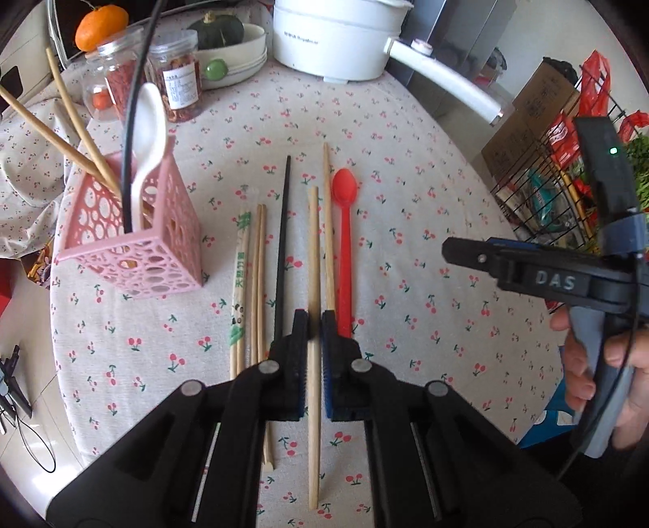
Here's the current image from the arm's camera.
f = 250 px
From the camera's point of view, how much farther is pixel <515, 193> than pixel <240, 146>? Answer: 0.119 m.
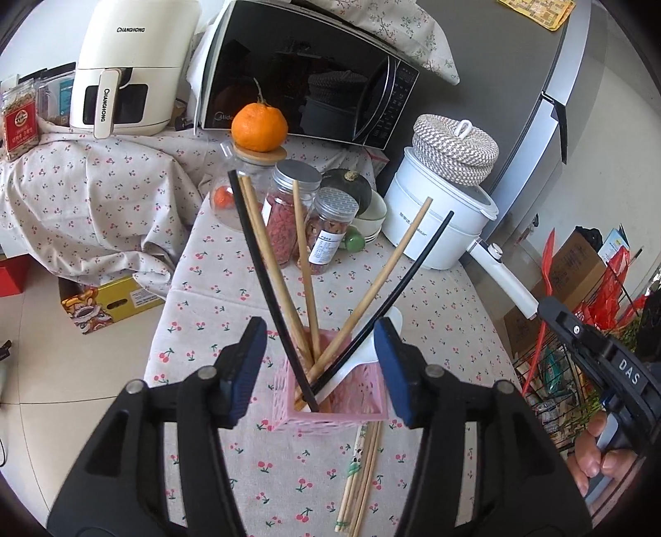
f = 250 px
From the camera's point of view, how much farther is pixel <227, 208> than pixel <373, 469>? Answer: 0.199 m.
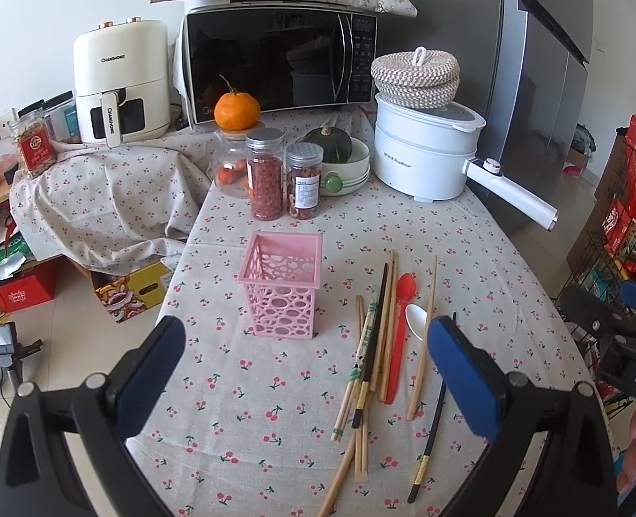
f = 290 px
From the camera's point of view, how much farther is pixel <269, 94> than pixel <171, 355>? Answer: 0.459 m.
